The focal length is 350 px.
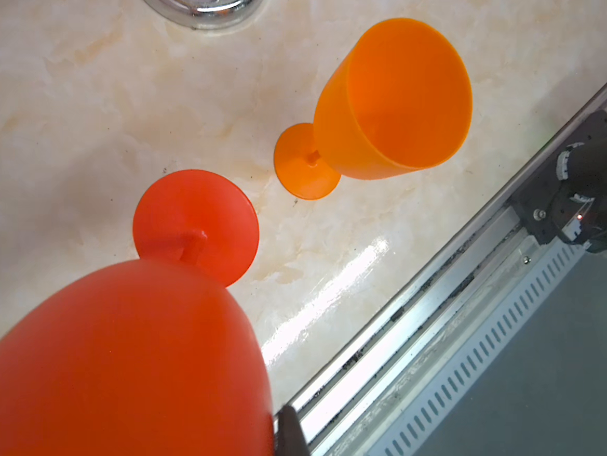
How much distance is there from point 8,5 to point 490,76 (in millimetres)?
515

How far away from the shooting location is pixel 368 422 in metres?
0.36

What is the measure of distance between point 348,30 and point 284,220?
0.21 m

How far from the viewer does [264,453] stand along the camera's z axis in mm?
67

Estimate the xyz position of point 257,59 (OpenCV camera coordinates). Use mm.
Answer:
(-49, -160, 350)

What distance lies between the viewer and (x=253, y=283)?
33.3 cm

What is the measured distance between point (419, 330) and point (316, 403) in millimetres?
139

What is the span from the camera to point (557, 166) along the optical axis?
0.46 meters

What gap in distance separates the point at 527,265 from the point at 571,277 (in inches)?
2.79

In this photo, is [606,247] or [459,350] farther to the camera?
[606,247]

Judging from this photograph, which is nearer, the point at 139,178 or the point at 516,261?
the point at 139,178

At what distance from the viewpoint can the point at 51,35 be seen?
0.939 ft

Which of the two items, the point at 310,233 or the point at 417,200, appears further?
the point at 417,200

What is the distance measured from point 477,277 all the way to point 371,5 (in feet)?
1.03

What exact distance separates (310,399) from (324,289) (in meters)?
0.10

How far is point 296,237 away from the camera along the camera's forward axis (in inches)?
13.86

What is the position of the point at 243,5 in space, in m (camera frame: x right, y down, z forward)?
(-0.059, -0.200, 0.331)

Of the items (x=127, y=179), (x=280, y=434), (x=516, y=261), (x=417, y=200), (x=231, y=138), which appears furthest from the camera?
(x=516, y=261)

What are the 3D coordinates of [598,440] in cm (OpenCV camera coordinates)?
(35.6, 24.2, 46.2)

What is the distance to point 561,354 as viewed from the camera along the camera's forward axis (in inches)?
17.93

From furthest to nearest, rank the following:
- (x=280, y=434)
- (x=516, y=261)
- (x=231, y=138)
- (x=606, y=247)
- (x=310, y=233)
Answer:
(x=606, y=247) > (x=516, y=261) > (x=310, y=233) > (x=231, y=138) > (x=280, y=434)

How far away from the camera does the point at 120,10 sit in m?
0.31

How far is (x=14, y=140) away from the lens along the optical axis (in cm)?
27.1
